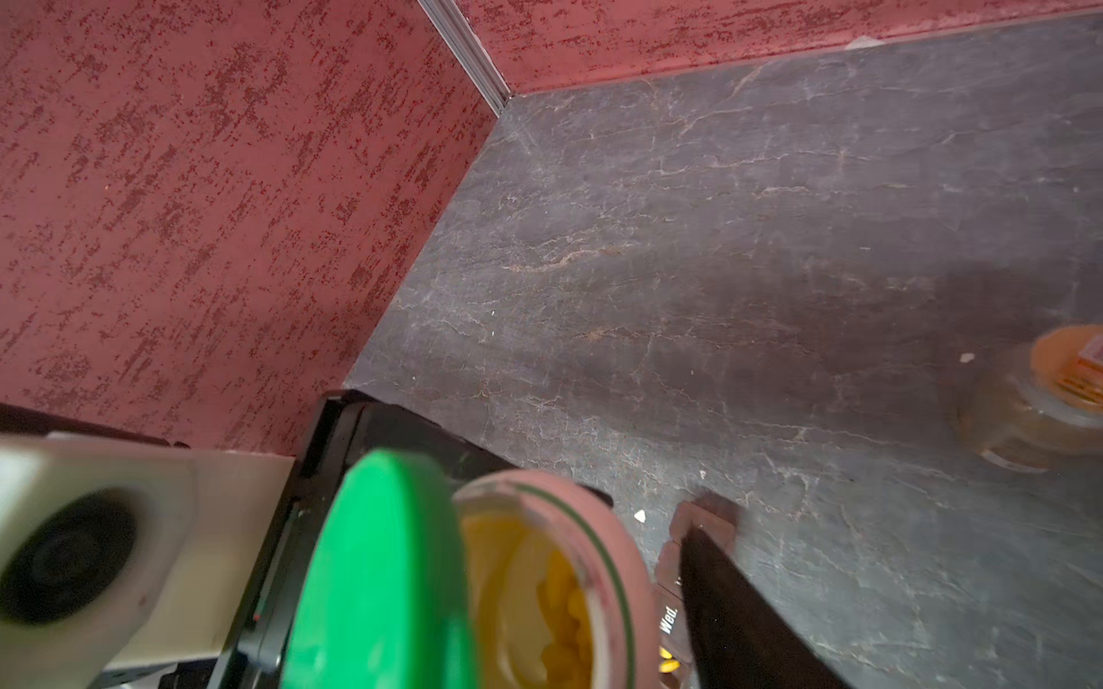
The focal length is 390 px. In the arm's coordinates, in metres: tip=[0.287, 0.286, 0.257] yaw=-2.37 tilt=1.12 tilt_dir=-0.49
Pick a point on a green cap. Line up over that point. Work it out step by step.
Green cap: at (381, 630)
Where the gripper would land: (541, 556)
Gap right in the image ≈ 0.017 m (measured parallel to the ground, though from here the point appears left of the landing spot)
Gap up in the image ≈ -0.011 m
Image right, in the arm's axes = (cos(yaw), sin(yaw)) = (cos(-2.37), sin(-2.37)) = (-0.717, -0.697)
Image up, in the arm's axes = (-sin(yaw), cos(yaw)) = (0.697, -0.717)
Move = gap right × image right + gap up × image up = 0.017 × (-0.717, -0.697) + (-0.011) × (0.697, -0.717) = (-0.020, -0.004) m
Goal = tip + move = (0.287, 0.286) + (-0.020, -0.004) = (0.267, 0.282) m
Distance to move = √((-0.020)² + (-0.004)²) = 0.02040 m
Lined up before moving (within 0.02 m)? 0.02040 ≥ 0.02, so no
